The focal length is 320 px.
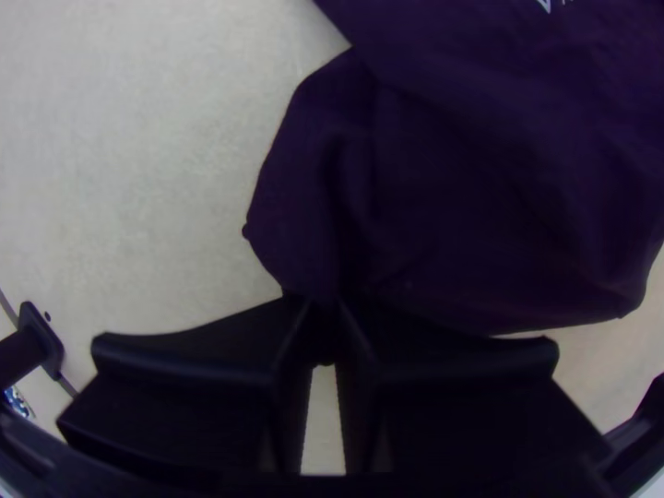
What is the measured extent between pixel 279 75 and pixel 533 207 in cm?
10.5

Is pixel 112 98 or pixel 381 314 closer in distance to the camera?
pixel 381 314

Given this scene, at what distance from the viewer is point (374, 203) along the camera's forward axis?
0.333 ft

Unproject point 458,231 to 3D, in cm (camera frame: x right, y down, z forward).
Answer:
(4.4, -0.5, 10.5)

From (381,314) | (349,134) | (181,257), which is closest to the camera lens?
(381,314)

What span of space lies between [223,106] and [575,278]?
6.17 inches

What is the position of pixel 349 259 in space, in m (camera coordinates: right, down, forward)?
(0.006, 0.004, 0.107)

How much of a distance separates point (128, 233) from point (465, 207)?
0.13m

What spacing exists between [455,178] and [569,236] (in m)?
0.06

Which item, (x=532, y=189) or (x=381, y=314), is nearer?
(x=381, y=314)

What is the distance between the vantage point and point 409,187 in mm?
100

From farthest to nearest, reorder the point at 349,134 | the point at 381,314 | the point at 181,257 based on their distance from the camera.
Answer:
1. the point at 181,257
2. the point at 349,134
3. the point at 381,314

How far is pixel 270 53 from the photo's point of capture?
94 millimetres

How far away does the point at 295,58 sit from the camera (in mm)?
94

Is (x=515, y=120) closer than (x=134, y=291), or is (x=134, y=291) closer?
(x=515, y=120)

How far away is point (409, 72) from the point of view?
0.293 feet

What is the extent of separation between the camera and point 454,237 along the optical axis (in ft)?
0.35

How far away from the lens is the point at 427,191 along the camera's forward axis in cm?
10.0

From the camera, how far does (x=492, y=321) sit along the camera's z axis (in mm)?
114

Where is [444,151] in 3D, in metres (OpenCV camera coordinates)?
(0.038, -0.032, 0.097)

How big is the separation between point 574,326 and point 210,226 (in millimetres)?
166

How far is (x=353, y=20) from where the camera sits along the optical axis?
8.7 centimetres

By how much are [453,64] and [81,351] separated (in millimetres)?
234
